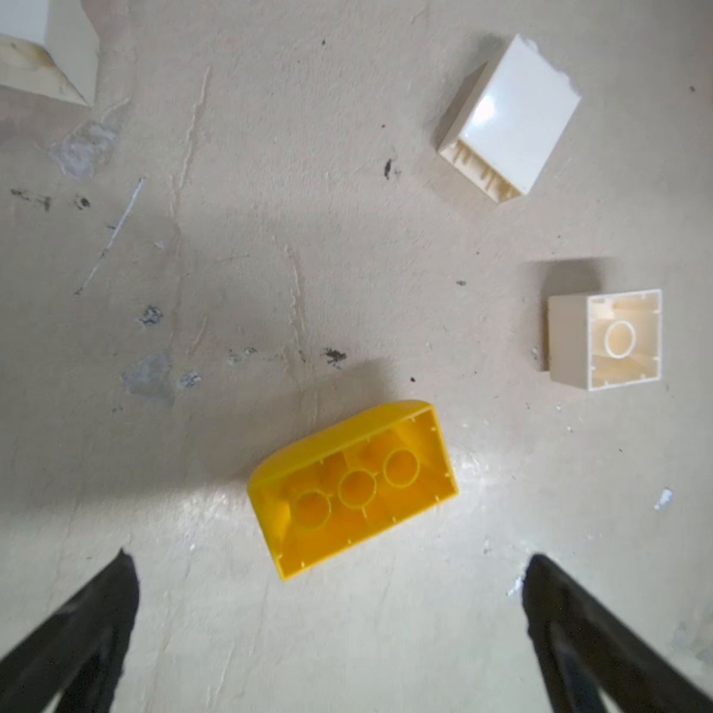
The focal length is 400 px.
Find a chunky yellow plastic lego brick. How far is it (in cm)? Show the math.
Pixel: (366, 473)
Edges: (260, 525), (441, 436)
Apparent size = sqrt((441 - 260)**2 + (525 - 436)**2) = 202 px
True size ~ 6.3 cm
Distance from the camera = focal length * true size / apparent size = 400 * 6.3 / 202 = 12.5 cm
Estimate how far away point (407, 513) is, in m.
0.132
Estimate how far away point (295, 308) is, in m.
0.140
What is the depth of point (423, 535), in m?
0.159
